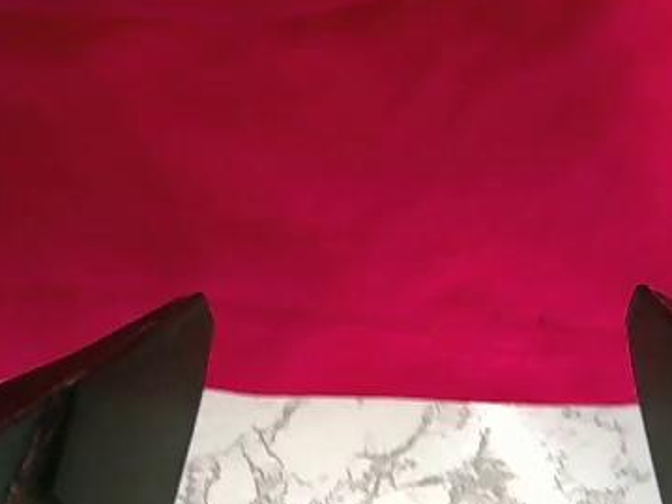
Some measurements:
How far away is the pink cloth at (409,62) from the hand's fingertips? Give it in centimetres.
5.4 cm.
